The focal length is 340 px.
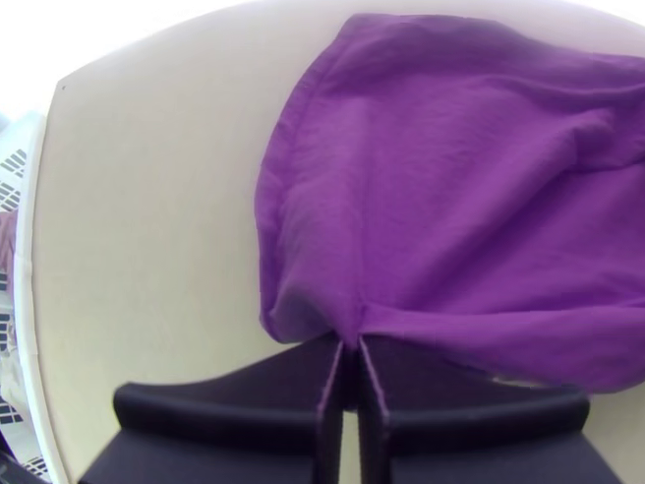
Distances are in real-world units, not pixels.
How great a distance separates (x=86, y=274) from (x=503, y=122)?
0.387 metres

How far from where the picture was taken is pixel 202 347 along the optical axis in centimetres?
24.7

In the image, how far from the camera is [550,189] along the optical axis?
20.5 cm

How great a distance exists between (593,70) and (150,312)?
45.6 cm

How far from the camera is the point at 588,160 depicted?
8.07 inches

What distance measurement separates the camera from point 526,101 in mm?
226

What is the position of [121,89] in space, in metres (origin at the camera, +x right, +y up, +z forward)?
(-0.239, 0.179, 0.318)

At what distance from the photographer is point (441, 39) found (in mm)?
238

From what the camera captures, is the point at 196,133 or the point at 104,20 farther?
the point at 104,20

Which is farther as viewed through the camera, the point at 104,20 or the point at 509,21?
the point at 104,20

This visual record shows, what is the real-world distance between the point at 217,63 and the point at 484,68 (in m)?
0.261

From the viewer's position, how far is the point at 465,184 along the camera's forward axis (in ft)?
0.674

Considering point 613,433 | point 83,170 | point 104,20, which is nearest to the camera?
point 613,433

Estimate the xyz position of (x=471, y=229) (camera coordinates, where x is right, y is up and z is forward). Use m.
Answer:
(0.089, 0.008, 0.190)

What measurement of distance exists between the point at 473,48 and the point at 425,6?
135 millimetres

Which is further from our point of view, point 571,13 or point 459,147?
point 571,13

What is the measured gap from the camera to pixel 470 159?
0.690ft

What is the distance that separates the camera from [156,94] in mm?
309

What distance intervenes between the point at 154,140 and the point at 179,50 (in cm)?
12.4

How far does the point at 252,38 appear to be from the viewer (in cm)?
31.6

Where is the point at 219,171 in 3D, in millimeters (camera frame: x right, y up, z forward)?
(-89, 61, 280)

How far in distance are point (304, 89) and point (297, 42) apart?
0.383 ft

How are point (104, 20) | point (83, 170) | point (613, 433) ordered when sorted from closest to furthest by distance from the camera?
point (613, 433)
point (83, 170)
point (104, 20)
